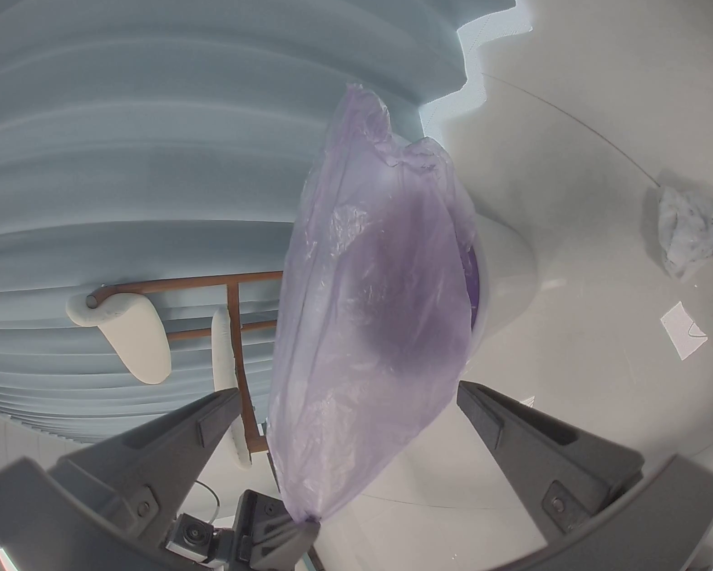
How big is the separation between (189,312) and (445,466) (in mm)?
837

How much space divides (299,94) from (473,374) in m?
0.578

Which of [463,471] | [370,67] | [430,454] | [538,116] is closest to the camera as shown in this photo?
[538,116]

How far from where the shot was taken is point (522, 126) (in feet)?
0.970

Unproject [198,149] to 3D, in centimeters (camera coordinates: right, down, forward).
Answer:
(-29.2, -25.0, 34.1)

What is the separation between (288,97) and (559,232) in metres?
0.447

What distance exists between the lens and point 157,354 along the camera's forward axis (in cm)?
56.7

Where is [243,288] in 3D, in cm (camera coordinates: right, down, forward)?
(-34.0, 1.0, 66.3)

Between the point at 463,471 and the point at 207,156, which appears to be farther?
the point at 463,471

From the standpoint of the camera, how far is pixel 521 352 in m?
0.340

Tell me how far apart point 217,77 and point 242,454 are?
0.580 m

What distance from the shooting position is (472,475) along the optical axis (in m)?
0.403

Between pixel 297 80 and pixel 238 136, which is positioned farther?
pixel 238 136

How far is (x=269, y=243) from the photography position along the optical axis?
0.564 meters

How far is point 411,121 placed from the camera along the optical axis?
0.415 metres

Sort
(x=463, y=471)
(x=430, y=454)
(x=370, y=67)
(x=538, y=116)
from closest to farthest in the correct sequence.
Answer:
1. (x=538, y=116)
2. (x=370, y=67)
3. (x=463, y=471)
4. (x=430, y=454)

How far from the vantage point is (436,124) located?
432 millimetres

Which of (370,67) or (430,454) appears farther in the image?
(430,454)

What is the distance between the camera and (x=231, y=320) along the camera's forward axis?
1.750 ft

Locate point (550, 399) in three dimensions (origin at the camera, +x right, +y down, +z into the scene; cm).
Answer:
(31.0, 18.4, 28.8)

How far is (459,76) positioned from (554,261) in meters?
0.369

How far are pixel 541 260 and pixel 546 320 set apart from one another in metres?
0.094

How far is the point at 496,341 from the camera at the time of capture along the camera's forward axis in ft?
1.261
